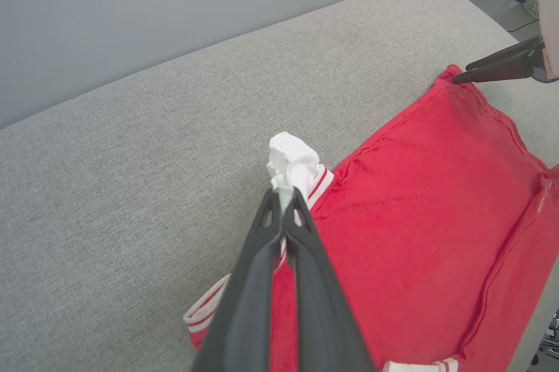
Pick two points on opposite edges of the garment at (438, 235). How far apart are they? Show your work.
Physical span ≈ 24.8 cm
Opposite edges: (349, 155), (529, 317)
Span in the image = sqrt((529 - 349)^2 + (317 - 155)^2) = 242 px
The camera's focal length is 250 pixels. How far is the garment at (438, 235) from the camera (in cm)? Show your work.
Distance = focal length * physical span / span in the image = 250 * 24.8 / 242 = 25.6 cm
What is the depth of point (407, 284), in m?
0.219
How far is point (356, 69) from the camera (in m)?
0.316
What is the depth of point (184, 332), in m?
0.177
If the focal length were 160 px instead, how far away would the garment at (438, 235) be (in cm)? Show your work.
Distance = focal length * physical span / span in the image = 160 * 24.8 / 242 = 16.4 cm
